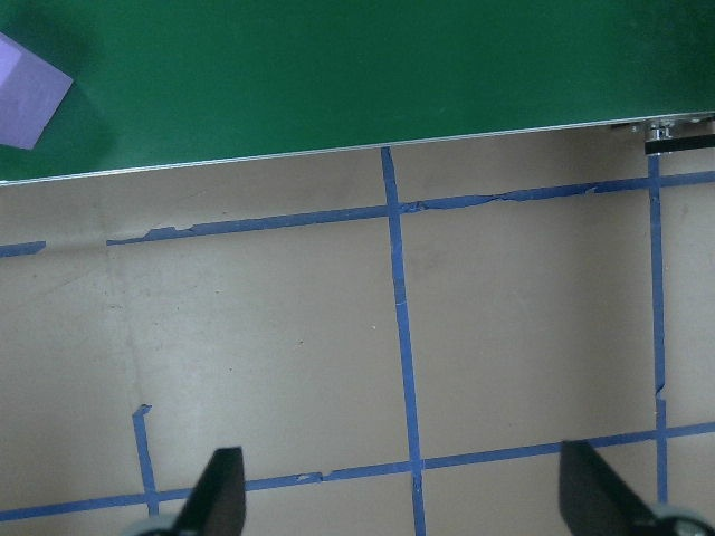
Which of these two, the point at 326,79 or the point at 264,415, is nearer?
the point at 326,79

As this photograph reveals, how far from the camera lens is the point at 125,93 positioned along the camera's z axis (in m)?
0.37

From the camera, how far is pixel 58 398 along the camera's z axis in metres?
0.47

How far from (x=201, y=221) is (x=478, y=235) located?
24.7 centimetres

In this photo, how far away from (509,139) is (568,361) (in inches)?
8.42

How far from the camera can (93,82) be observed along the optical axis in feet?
1.20

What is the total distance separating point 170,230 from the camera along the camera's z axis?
453 millimetres

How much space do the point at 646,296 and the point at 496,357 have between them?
15.2cm

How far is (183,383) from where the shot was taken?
1.541ft

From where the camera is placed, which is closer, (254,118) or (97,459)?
(254,118)

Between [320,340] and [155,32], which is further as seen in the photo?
[320,340]

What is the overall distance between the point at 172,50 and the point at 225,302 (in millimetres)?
209

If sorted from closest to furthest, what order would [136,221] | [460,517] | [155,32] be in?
1. [155,32]
2. [136,221]
3. [460,517]

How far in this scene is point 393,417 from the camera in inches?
19.05

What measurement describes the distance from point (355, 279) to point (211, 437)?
19.8 centimetres

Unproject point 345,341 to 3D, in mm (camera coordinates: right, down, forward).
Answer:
(-15, 68, 473)

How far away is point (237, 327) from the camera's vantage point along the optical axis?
0.47 metres

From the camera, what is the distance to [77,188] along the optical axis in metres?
0.45

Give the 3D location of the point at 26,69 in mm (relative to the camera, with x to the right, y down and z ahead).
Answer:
(-210, -124, 322)

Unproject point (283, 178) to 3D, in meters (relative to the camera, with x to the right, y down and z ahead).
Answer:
(-0.069, -0.078, 0.453)

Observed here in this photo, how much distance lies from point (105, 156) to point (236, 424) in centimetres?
25.8

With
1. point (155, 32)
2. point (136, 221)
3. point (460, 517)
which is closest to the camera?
point (155, 32)

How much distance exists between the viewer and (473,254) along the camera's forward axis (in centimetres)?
47.0
